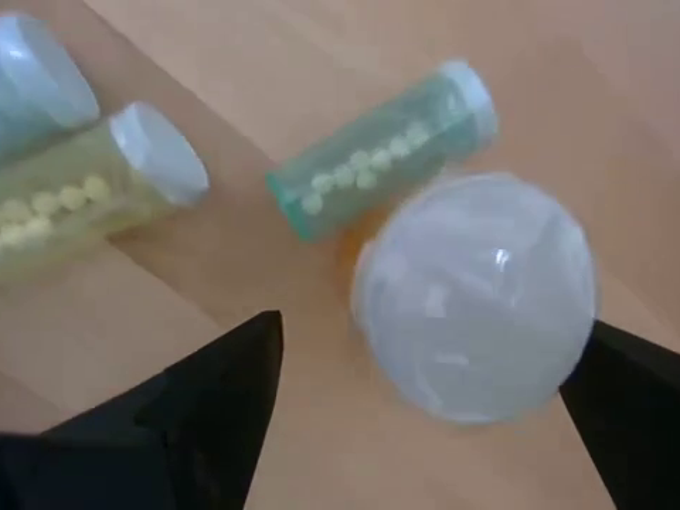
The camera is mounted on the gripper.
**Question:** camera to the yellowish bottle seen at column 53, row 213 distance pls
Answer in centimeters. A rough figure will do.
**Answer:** 12 centimeters.

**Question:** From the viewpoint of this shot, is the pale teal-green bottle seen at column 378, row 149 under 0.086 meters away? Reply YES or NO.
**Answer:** NO.

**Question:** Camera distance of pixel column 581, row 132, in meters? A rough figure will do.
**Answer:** 0.15 meters.

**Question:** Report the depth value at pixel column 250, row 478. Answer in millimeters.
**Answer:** 89 millimeters.

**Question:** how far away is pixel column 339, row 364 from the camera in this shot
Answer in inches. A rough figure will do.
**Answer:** 6 inches.

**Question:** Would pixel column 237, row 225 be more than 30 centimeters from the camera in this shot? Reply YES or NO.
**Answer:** NO.

